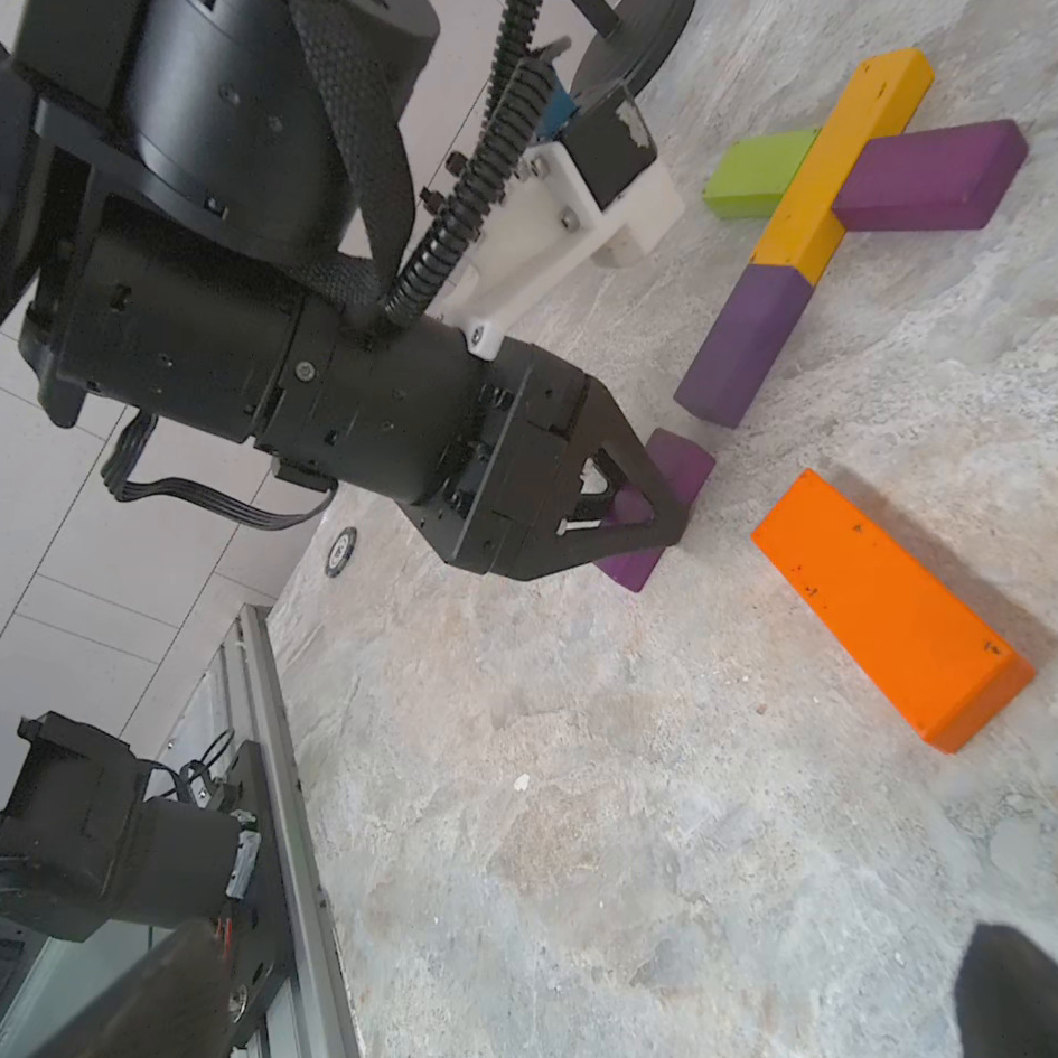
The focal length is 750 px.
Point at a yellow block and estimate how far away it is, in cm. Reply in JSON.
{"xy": [888, 86], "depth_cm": 29.6}
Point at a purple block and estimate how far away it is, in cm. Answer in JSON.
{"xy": [926, 180], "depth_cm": 25.9}
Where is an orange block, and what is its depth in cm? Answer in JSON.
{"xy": [948, 670], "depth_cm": 18.5}
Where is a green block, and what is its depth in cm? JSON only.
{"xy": [754, 175], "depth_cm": 34.4}
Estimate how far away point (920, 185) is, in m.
0.260
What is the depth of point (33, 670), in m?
0.690
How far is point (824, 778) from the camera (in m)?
0.214
